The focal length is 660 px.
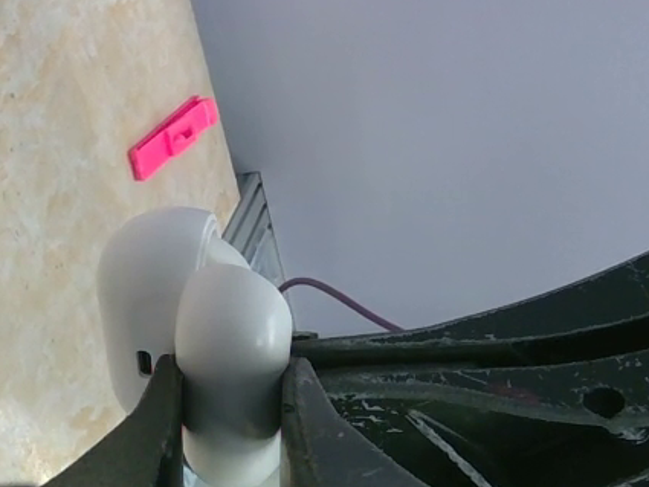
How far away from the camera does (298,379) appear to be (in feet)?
0.42

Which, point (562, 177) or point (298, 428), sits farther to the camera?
point (562, 177)

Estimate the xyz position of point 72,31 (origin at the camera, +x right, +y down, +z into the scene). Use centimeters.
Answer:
(-17.5, -14.7, 44.8)

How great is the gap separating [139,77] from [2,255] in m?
0.23

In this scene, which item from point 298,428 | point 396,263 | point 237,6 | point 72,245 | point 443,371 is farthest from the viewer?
point 396,263

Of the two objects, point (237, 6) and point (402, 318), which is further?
point (402, 318)

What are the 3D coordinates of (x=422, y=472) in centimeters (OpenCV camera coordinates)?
(2.5, 6.1, 17.5)

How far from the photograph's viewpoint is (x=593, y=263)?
0.82 metres

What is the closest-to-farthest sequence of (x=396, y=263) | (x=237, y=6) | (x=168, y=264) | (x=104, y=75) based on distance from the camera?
1. (x=168, y=264)
2. (x=104, y=75)
3. (x=237, y=6)
4. (x=396, y=263)

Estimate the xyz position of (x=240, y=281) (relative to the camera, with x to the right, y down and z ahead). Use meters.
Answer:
(-0.016, 0.007, 0.126)

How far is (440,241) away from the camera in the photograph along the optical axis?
2.737ft

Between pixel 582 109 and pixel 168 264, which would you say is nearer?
pixel 168 264

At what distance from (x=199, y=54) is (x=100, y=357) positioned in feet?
1.14

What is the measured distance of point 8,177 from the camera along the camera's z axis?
0.37 m

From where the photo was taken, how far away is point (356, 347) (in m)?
0.17

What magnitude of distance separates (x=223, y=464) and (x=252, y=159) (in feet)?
2.26

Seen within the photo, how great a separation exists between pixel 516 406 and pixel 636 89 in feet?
2.04

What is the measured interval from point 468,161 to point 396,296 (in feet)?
0.70

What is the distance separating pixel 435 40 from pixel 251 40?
7.56 inches

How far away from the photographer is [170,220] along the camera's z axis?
13.8 centimetres

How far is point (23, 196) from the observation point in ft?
1.26

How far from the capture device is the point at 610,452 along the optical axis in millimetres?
174

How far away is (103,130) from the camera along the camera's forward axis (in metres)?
0.48
